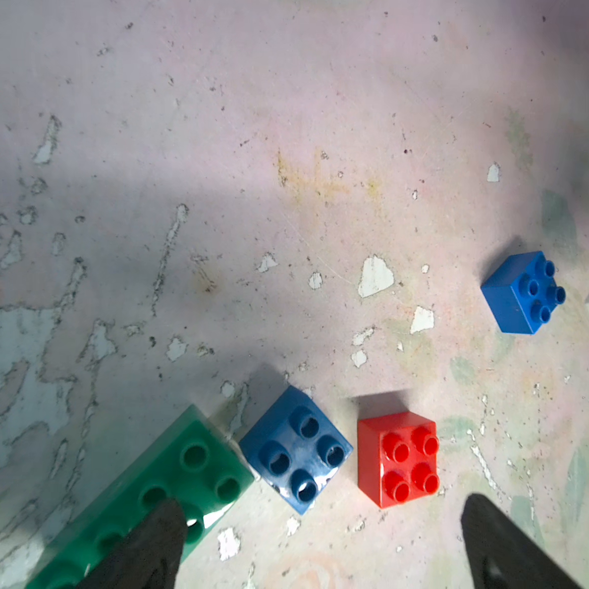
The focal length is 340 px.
(1) pointing line of jaws within 2 in of the blue square studded brick at pixel 294,446
Format: JSON
Solution: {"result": true}
(2) How much farther forward along the approach axis is the blue square studded brick at pixel 294,446 than the fingertips (inches)? A rough figure will do. Format: JSON
Solution: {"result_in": 1}
(3) Tell me whether the jaws would still fall short of the long green studded brick at pixel 186,468 once pushed 1 in along their axis. Format: JSON
Solution: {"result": false}
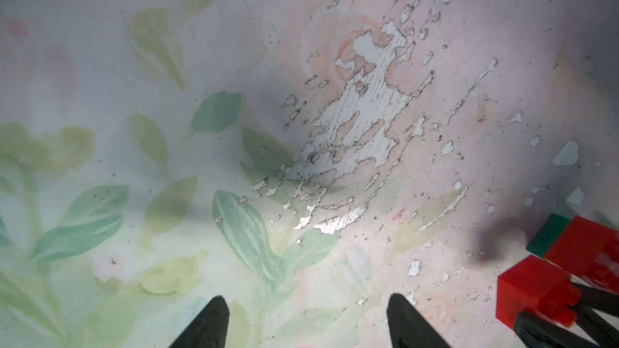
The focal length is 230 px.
(4) How much farther forward along the approach axis is the green brick than the fingertips (inches)? A rough figure will do. Format: JSON
Solution: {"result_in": 3}
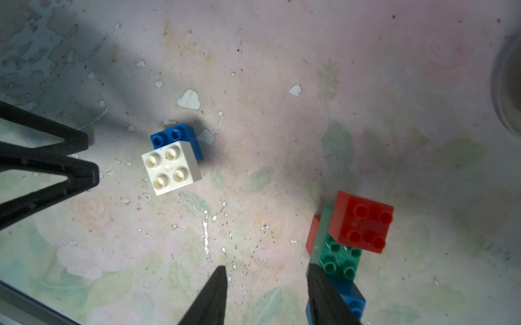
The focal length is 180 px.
(5) How much farther forward along the approach axis is the white square lego brick at pixel 171,163 than the fingertips (inches)? A rough figure will do. Format: JSON
Solution: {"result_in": 3}
